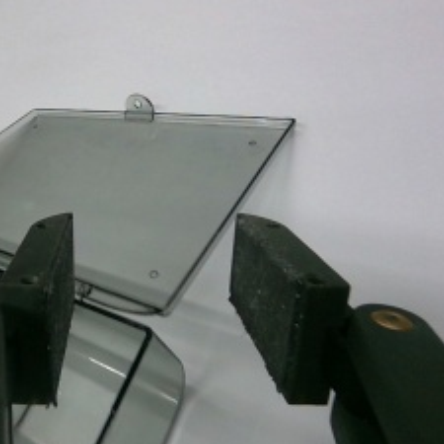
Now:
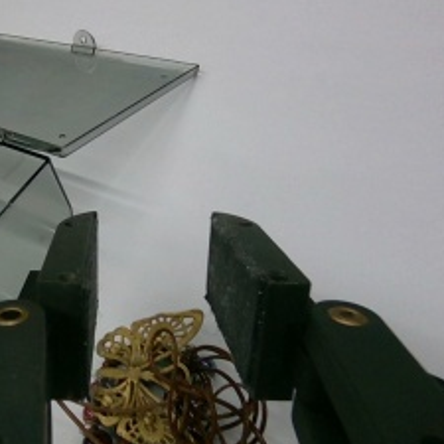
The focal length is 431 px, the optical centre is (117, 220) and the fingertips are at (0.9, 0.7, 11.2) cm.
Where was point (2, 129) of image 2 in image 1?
[80, 281]
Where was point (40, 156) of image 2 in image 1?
[138, 326]
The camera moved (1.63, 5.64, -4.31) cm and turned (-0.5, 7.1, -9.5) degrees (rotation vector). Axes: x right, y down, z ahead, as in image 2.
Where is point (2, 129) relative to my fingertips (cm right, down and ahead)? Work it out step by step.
Same point in image 1: (80, 281)
Lens distortion: small
Without the rotation = (80, 281) rotated by (0.5, -7.1, 9.5) degrees = (16, 267)
Parallax in y = 267 - 129 = 138 px
Pixels from centre = 267 - 220 = 47 px
Depth = (focal length × move down - pixels from centre × move ahead) / parallax = (431 × 5.64 - 47 × (-4.31)) / 138 = (2430.84 - (-202.57)) / 138 = 2633.41 / 138 = 19.1 cm
Right of the camera = (x - centre x) × depth / focal length = (2 - 117) × 19.1 / 431 = -5.1 cm
Down from the camera = (y - centre y) × depth / focal length = (129 - 220) × 19.1 / 431 = -4.0 cm
From the fingertips = (right, down, depth) - fingertips = (-5.1, -4.0, 19.1) - (0.9, 0.7, 11.2) = (-6.0, -4.7, 7.9) cm
Is that point where the fingertips would close? no
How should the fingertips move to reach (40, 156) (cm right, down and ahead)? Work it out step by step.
Same point in image 1: (138, 326)
Lens distortion: small
Without the rotation = (138, 326) rotated by (0.5, -7.1, 9.5) degrees = (67, 320)
Parallax in y = 320 - 156 = 164 px
Pixels from centre = 320 - 220 = 100 px
Depth = (focal length × move down - pixels from centre × move ahead) / parallax = (431 × 5.64 - 100 × (-4.31)) / 164 = (2430.84 - (-431)) / 164 = 2861.84 / 164 = 17.5 cm
Right of the camera = (x - centre x) × depth / focal length = (40 - 117) × 17.5 / 431 = -3.1 cm
Down from the camera = (y - centre y) × depth / focal length = (156 - 220) × 17.5 / 431 = -2.6 cm
From the fingertips = (right, down, depth) - fingertips = (-3.1, -2.6, 17.5) - (0.9, 0.7, 11.2) = (-4.0, -3.3, 6.3) cm
Is that point where the fingertips would close? no
